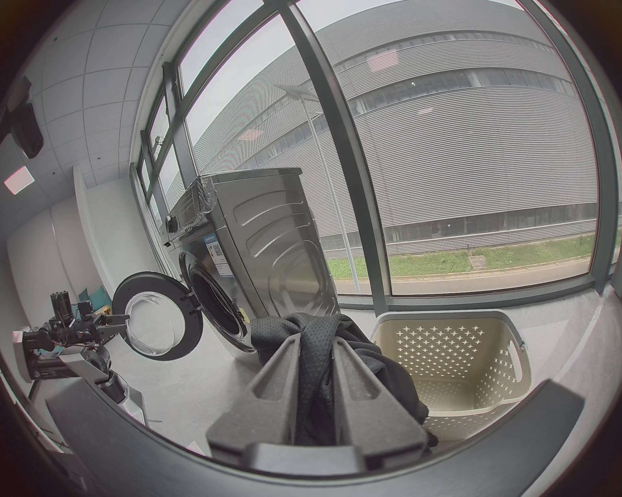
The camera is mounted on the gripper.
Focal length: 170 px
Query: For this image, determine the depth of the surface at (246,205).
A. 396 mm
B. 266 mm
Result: A. 396 mm
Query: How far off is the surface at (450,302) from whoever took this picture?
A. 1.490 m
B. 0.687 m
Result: B. 0.687 m
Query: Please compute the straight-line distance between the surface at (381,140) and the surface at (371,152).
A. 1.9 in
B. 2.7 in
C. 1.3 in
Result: B. 2.7 in
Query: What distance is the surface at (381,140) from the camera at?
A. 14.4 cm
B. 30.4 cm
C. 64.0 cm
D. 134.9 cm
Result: C. 64.0 cm
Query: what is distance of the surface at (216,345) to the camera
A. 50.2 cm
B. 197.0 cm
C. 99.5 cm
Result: C. 99.5 cm
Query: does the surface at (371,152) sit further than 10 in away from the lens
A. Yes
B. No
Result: A. Yes
